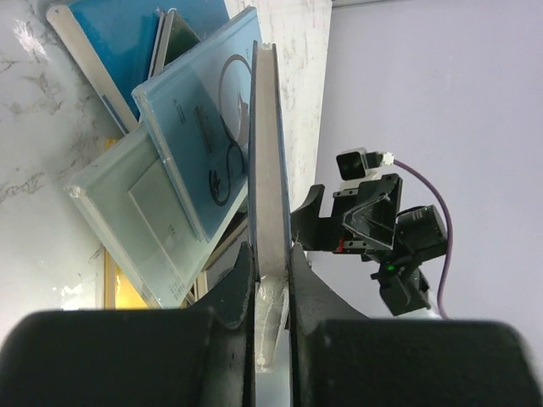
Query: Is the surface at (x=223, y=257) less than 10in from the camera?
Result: No
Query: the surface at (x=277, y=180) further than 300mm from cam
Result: No
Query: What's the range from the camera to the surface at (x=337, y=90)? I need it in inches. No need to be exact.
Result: 36in
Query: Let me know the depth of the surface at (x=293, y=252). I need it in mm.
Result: 125mm
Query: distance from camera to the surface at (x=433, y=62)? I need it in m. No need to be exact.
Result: 0.82m
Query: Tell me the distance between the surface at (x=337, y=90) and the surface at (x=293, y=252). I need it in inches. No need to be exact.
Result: 34in
